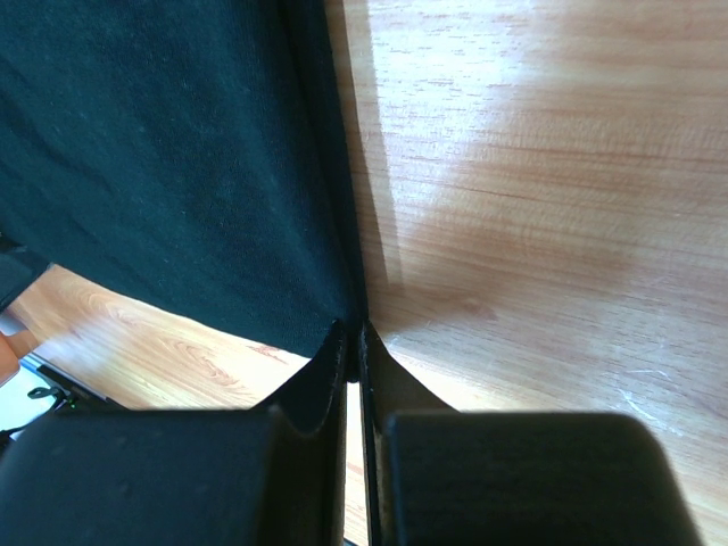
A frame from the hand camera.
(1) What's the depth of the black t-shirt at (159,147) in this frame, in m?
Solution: approximately 0.134 metres
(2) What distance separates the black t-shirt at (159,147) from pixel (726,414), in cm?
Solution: approximately 16.4 centimetres
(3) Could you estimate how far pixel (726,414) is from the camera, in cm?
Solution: approximately 9.7 centimetres
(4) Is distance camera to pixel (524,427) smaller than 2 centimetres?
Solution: no
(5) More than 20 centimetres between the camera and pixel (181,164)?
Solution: no
